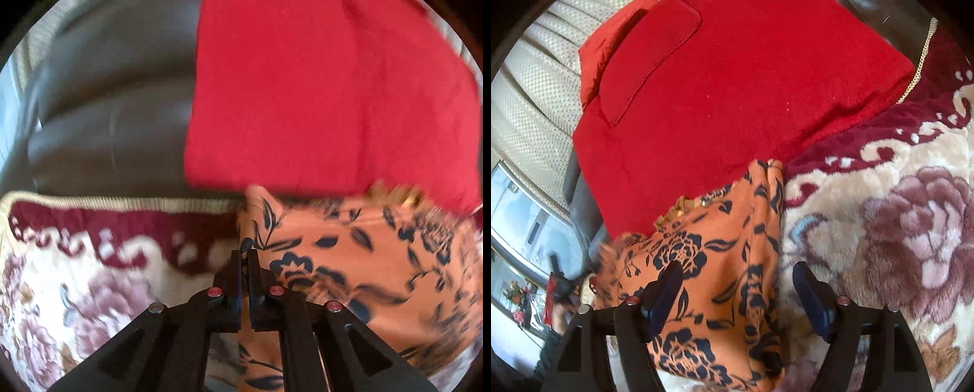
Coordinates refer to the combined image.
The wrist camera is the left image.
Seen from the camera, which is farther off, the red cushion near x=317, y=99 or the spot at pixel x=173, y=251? The red cushion near x=317, y=99.
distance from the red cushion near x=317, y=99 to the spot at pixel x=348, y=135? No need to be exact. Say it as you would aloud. Six centimetres.
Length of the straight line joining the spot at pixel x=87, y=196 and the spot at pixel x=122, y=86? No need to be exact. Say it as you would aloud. Nineteen centimetres.
